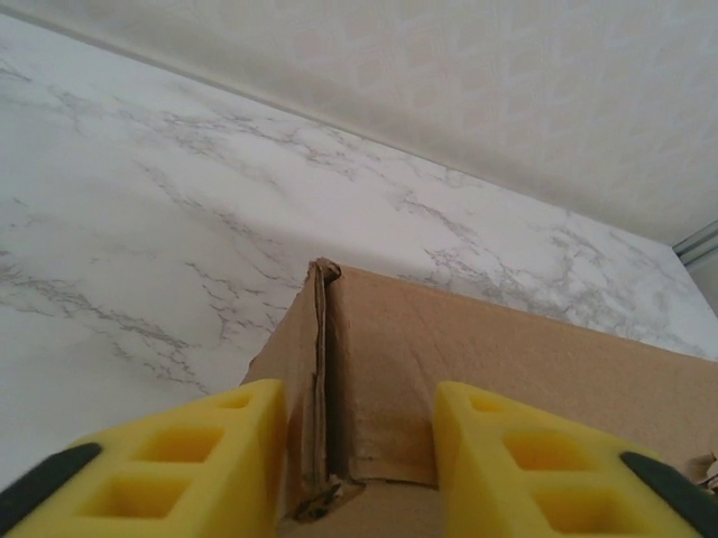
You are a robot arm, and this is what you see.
sensor-to-spot at 35,204 distance - 24.0 cm
proximity winner the spot at 233,165 vs the spot at 645,370 - The spot at 645,370
the spot at 414,114 depth value - 45.4 cm
